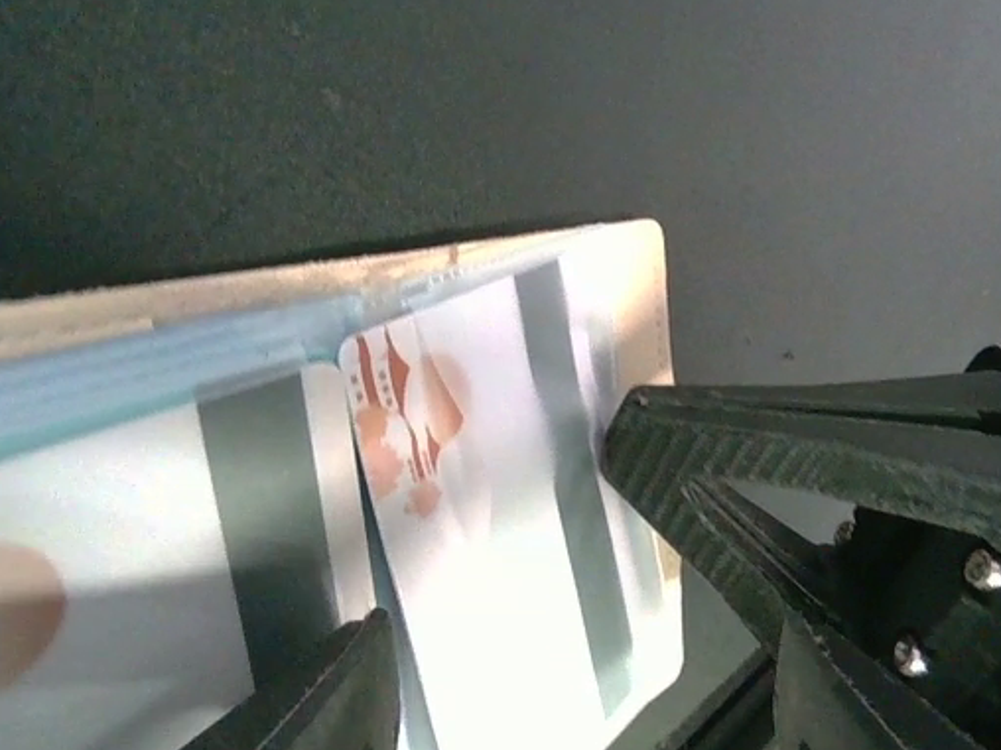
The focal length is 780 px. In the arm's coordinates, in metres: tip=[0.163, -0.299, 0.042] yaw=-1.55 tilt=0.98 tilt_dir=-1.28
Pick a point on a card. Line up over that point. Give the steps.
Card: pixel (485, 569)
Going straight down, the gripper lands at: (437, 602)
Offset right in the image ≈ 0.010 m
Offset up in the image ≈ 0.001 m
Image right, in the arm's axes = (cos(yaw), sin(yaw)) = (cos(-1.55), sin(-1.55)) = (0.021, -1.000)
Image up, in the arm's axes = (-sin(yaw), cos(yaw)) = (1.000, 0.021)
Move = offset right × image right + offset up × image up = 0.010 × (0.021, -1.000) + 0.001 × (1.000, 0.021) = (0.001, -0.010) m
New position = tip + move = (0.163, -0.299) + (0.001, -0.010) = (0.164, -0.309) m
Distance to move = √(0.001² + (-0.010)²) = 0.010 m
Lined up before moving (within 0.02 m)? 0.010 < 0.02, so yes
